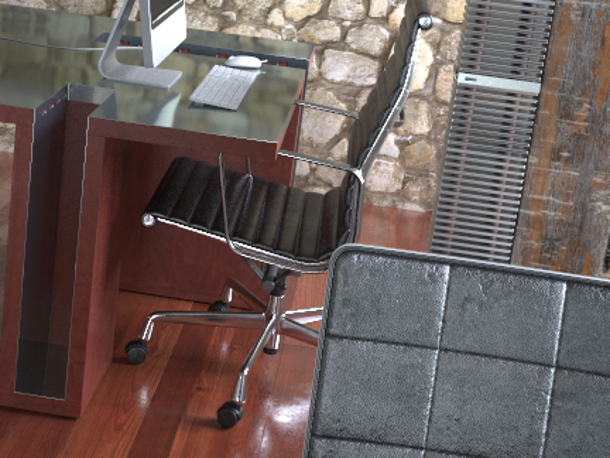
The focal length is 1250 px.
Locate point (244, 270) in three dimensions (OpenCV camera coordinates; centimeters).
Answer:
(-18, 12, 368)

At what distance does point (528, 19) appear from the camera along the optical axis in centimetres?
173

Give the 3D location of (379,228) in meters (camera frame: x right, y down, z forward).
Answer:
(0.27, 0.00, 4.64)

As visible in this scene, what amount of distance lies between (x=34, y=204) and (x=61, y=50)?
678mm

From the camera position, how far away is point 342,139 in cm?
485

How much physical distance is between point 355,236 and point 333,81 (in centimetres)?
198

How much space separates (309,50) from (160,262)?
797 mm

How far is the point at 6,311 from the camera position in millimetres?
2873

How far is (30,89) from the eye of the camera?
2884 mm

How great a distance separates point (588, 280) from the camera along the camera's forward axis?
1.53 m

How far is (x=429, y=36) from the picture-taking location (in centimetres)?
471

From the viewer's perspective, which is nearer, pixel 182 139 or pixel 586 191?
pixel 586 191

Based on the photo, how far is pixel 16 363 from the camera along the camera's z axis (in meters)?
2.91

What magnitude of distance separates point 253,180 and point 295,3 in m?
1.49

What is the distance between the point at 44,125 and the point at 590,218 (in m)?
1.44

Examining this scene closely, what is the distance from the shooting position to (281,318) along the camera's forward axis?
3268 mm

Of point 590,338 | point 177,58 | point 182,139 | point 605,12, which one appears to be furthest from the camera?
point 177,58

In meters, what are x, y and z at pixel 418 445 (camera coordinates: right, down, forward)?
(0.14, 0.26, 1.55)

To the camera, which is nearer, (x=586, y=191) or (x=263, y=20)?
(x=586, y=191)

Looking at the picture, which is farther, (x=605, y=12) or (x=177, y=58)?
(x=177, y=58)

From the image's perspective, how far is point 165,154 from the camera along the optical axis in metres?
3.59

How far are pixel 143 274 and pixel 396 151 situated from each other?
1470 millimetres

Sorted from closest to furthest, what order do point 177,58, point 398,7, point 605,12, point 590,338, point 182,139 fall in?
point 590,338
point 605,12
point 182,139
point 177,58
point 398,7
